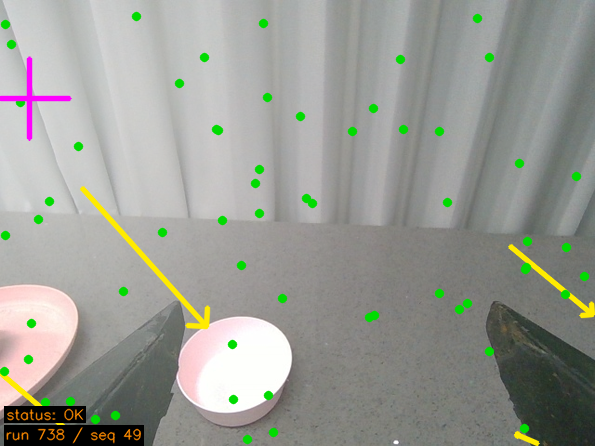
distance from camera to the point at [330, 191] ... 72.6 cm
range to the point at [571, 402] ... 7.2 cm
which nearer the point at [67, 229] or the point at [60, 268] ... the point at [60, 268]
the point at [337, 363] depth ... 44.5 cm
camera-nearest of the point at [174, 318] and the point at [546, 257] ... the point at [174, 318]
